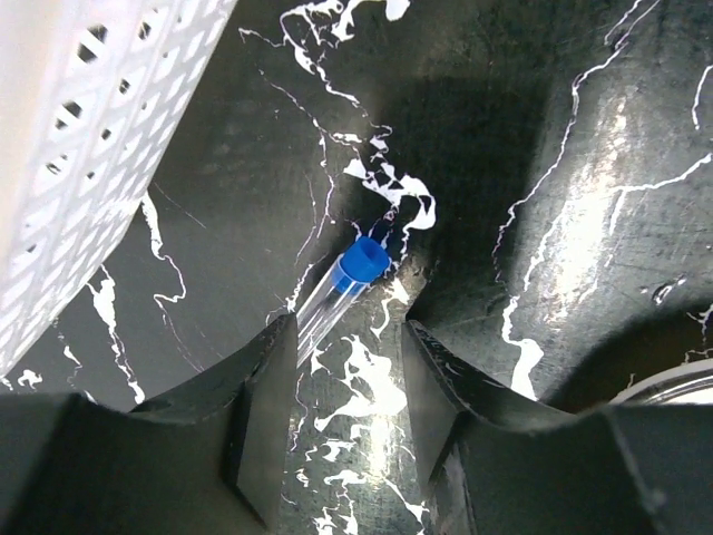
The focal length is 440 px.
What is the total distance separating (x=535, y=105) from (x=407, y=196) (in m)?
0.04

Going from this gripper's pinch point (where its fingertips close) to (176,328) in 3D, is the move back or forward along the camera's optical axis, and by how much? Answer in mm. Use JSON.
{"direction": "forward", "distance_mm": 39}

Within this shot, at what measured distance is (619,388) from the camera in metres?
0.14

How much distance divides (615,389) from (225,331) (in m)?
0.14

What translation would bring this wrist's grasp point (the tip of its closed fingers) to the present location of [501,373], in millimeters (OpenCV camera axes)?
(52, 16, 1)

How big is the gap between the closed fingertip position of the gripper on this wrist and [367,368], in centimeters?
2.6

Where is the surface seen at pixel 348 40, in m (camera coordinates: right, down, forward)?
(-0.003, -0.061, 0.114)

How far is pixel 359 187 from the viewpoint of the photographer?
133mm

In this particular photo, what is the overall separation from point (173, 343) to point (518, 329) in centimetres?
14.6

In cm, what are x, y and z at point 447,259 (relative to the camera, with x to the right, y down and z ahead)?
(2.8, -0.4, 13.5)

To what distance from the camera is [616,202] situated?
0.372ft

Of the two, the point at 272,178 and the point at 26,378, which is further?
the point at 26,378

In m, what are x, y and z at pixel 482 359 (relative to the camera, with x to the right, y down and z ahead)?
(0.043, 0.030, 0.149)

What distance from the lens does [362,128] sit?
4.88 inches

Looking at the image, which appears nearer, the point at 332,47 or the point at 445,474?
the point at 445,474

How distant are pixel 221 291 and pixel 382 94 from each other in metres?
0.10

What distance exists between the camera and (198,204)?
0.15m

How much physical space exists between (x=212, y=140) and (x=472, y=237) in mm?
88

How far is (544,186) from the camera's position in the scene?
11.7 centimetres

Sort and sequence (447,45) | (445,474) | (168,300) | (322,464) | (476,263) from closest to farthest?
1. (445,474)
2. (447,45)
3. (476,263)
4. (168,300)
5. (322,464)

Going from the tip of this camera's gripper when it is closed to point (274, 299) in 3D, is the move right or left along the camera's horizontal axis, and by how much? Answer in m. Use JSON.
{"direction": "left", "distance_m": 0.030}

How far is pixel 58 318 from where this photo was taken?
0.693ft

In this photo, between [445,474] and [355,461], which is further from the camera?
[355,461]

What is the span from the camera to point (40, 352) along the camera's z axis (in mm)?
231

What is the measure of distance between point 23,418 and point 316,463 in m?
0.19

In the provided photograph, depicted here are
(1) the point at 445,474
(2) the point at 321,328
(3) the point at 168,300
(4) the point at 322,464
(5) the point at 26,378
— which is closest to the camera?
(1) the point at 445,474

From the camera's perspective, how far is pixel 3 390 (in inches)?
10.31
